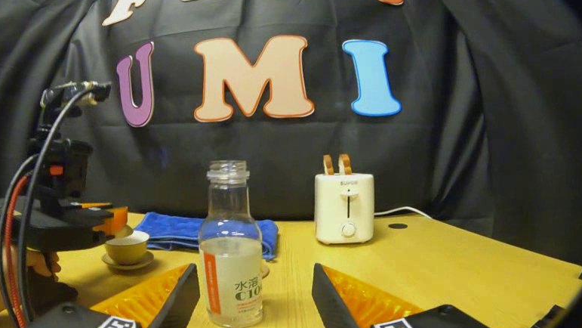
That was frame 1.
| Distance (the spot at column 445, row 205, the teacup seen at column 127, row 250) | 89.7 cm |
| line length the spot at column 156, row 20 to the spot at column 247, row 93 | 59.1 cm |
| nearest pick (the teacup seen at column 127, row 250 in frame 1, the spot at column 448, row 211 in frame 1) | the teacup seen at column 127, row 250 in frame 1 |
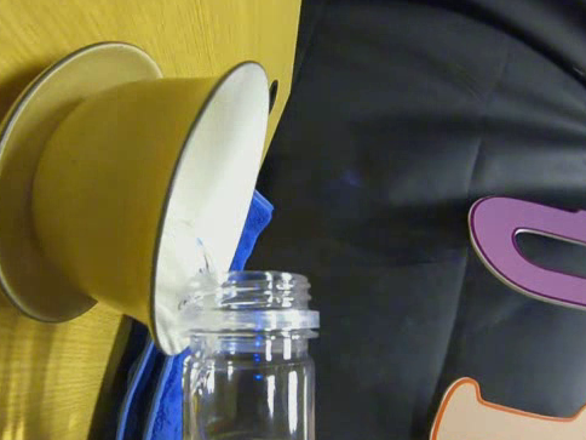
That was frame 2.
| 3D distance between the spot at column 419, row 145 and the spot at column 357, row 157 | 11.3 cm |
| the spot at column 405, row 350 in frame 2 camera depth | 45.2 cm |
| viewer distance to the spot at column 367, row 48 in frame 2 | 67.5 cm |
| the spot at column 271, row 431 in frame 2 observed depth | 7.9 cm |
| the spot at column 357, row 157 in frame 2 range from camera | 60.4 cm |
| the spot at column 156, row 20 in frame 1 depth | 69.5 cm |
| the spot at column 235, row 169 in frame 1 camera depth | 20.8 cm |
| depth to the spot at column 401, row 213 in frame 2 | 55.3 cm |
